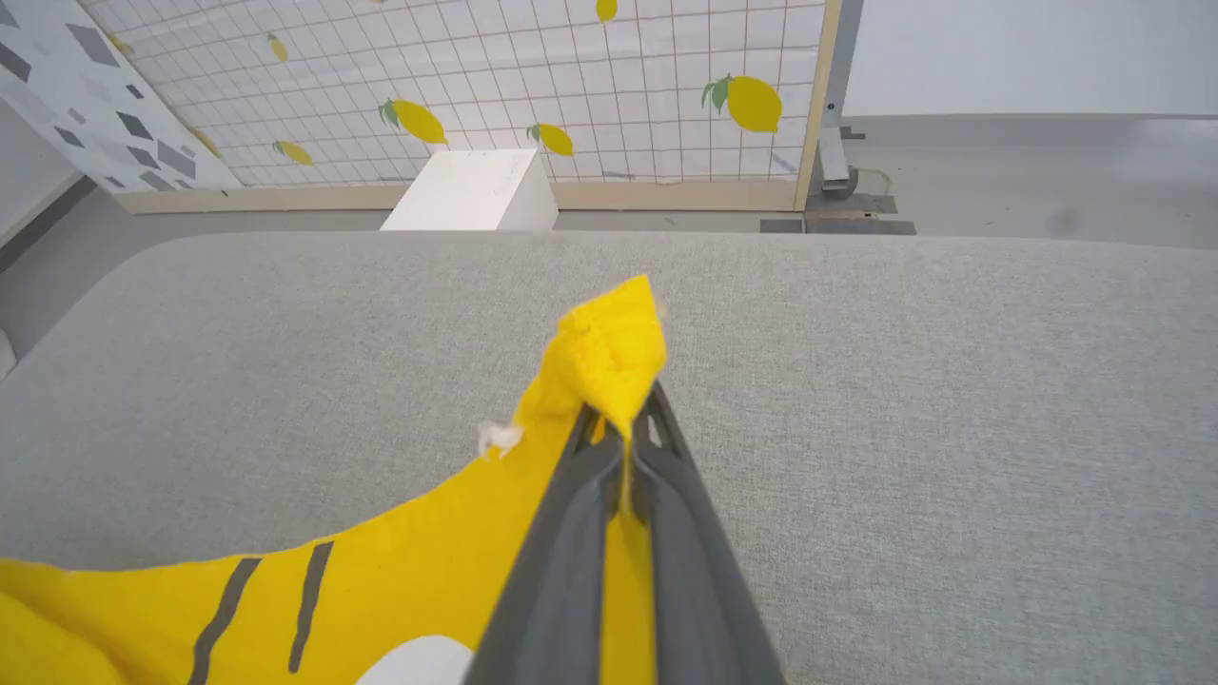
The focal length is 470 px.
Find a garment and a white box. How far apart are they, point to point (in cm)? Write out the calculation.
Garment: pixel (381, 589), depth: about 20.2 cm
White box: pixel (471, 191), depth: about 80.8 cm
Gap across the image: about 39.3 cm
Depth gap = 80.8 - 20.2 = 60.6 cm
Straight-line distance = sqrt(gap across the image^2 + depth gap^2) = sqrt(39.3^2 + 60.6^2) = 72.2 cm
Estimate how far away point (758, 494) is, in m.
0.217
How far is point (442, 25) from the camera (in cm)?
70.2
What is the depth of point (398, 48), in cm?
74.6
